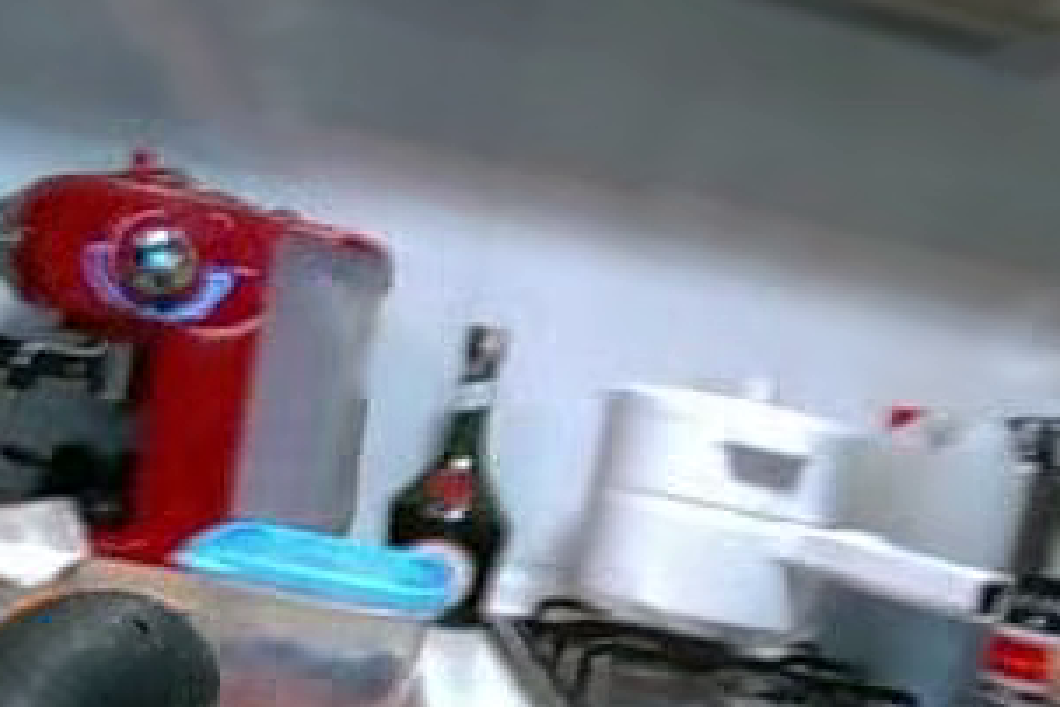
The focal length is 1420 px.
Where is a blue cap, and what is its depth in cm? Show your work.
Location: (358, 586)
Endpoints: (189, 541), (454, 594)
Span in pixels = √((454 − 189)² + (594 − 541)²) = 270 px
True span ≈ 12.6 cm
Depth = focal length × true span / span in pixels = 1420 × 12.6 / 270 = 66.3 cm
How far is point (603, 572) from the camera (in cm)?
101.7
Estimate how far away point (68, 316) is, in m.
0.928
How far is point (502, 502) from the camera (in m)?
1.108
